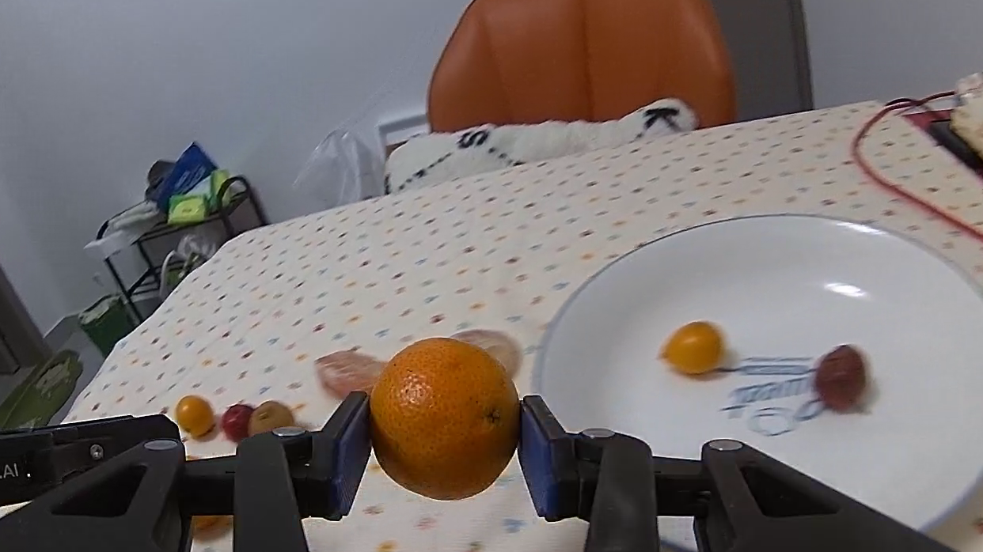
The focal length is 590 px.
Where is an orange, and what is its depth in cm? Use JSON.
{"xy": [445, 429], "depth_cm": 12.1}
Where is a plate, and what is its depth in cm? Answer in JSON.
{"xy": [923, 479], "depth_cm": 15.2}
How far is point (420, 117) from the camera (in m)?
1.793
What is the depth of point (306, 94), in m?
1.803
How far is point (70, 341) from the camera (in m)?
2.385
